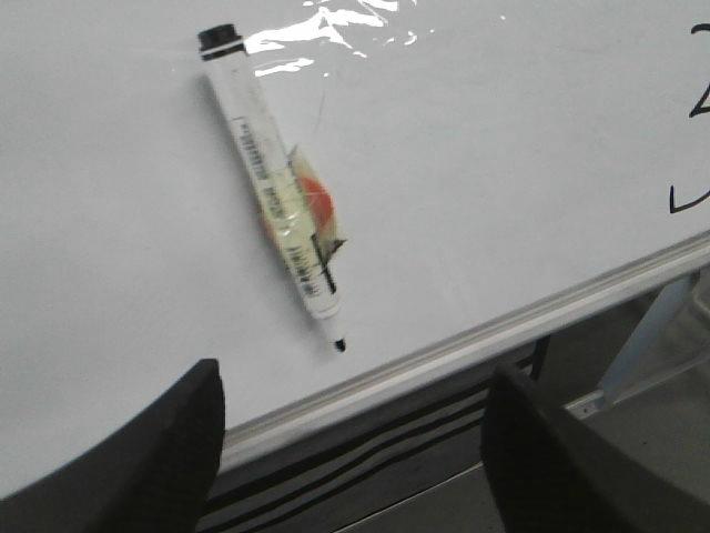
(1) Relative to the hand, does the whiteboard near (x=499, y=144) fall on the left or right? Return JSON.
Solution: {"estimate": "right"}
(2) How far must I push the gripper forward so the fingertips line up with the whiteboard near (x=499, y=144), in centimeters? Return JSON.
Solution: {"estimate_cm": 14.6}
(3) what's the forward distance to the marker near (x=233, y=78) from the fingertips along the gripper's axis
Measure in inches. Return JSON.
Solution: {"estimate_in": 3.6}
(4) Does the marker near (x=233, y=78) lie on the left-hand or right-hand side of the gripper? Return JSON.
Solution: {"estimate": "left"}
